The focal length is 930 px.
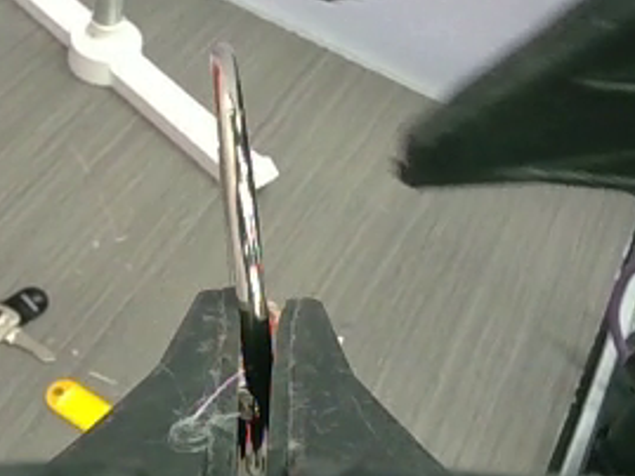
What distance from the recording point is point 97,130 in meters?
0.697

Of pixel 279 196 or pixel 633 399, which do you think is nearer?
pixel 633 399

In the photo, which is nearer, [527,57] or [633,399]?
[527,57]

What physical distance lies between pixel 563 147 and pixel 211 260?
0.476m

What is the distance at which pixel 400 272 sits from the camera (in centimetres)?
66.9

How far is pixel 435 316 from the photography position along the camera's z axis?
65.1 cm

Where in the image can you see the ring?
(237, 173)

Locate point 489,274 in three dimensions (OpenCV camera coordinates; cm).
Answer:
(12.5, 2.6, 68.5)

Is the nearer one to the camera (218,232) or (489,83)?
(489,83)

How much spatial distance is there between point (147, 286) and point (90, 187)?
0.313 ft

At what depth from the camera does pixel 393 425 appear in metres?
0.094

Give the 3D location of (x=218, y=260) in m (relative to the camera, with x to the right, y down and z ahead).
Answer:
(-0.069, 0.016, 0.644)

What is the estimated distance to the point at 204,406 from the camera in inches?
3.80

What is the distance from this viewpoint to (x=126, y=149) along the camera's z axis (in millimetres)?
691

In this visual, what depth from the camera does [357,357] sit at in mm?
615

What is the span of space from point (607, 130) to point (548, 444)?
459mm

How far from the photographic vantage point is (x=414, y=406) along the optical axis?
0.602 meters

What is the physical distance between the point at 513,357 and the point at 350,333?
11.4 centimetres
